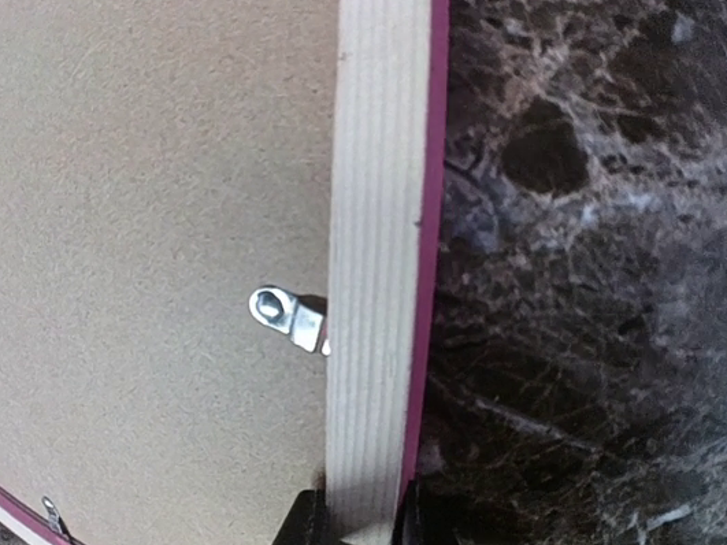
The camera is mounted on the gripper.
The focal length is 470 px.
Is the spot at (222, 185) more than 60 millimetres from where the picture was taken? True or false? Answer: True.
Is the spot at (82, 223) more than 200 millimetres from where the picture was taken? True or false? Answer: False.
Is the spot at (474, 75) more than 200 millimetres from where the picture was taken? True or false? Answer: False.
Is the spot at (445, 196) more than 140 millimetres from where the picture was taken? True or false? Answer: False.
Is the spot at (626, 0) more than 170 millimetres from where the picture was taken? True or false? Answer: False.
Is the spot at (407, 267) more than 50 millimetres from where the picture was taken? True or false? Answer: True.
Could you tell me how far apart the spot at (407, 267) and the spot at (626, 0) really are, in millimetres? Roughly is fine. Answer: 64 millimetres.
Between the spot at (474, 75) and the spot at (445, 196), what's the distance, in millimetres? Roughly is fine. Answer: 23 millimetres.
